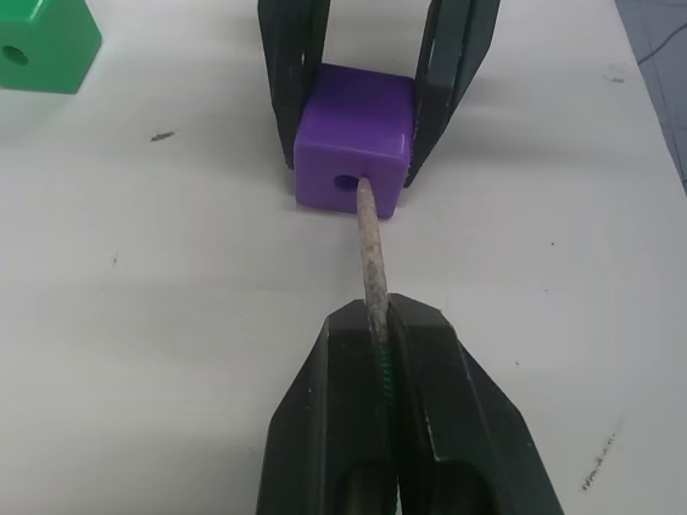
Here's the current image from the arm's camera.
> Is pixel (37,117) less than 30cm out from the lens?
yep
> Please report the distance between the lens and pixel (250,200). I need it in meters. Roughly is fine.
approximately 0.14m
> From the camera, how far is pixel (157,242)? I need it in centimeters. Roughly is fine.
approximately 13cm
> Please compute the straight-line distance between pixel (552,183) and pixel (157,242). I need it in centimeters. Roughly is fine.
approximately 12cm
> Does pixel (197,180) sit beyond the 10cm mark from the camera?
yep
